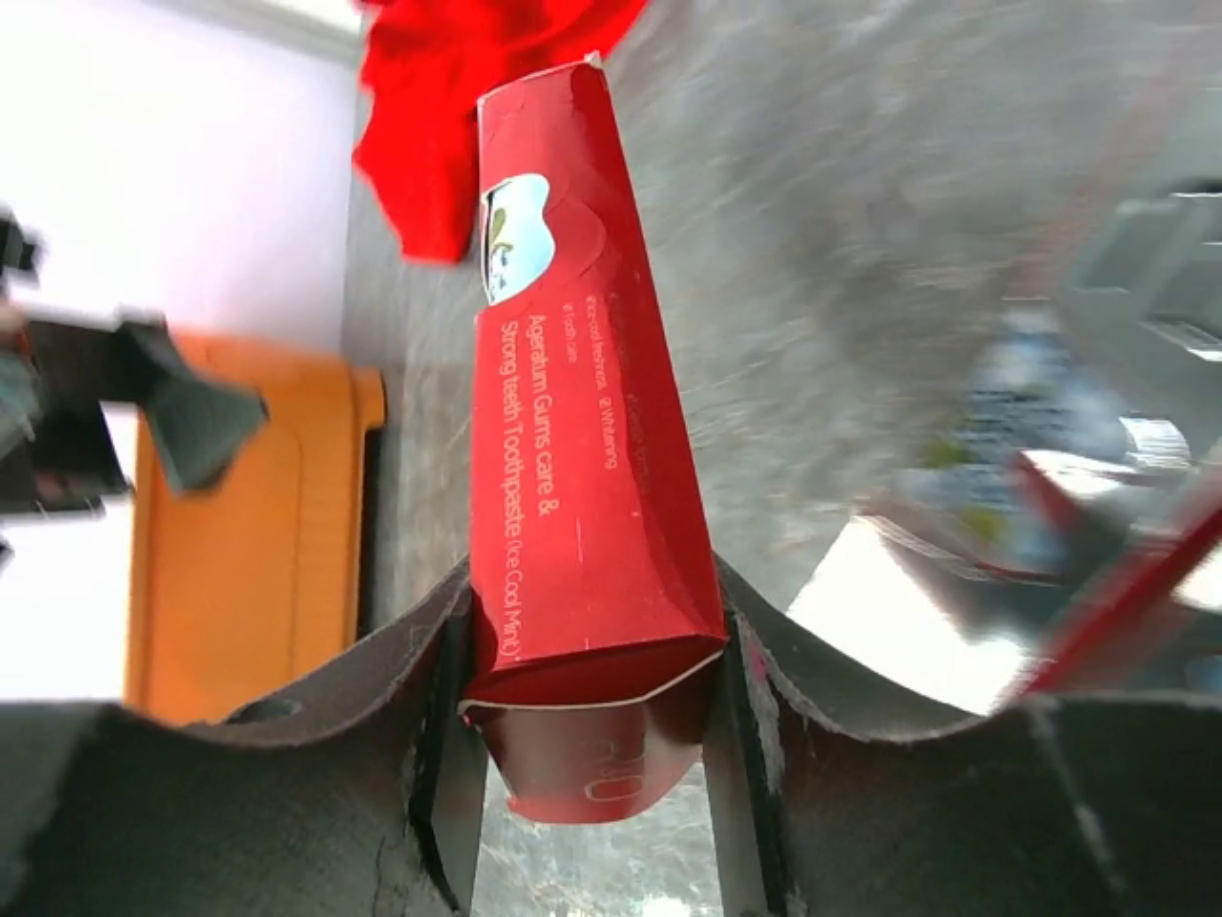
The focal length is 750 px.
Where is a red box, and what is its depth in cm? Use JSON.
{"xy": [600, 631], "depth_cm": 10.4}
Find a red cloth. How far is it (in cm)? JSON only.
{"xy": [434, 52], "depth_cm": 39.5}
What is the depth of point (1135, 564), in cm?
12.5
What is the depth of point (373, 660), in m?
0.090
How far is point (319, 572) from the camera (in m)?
0.570
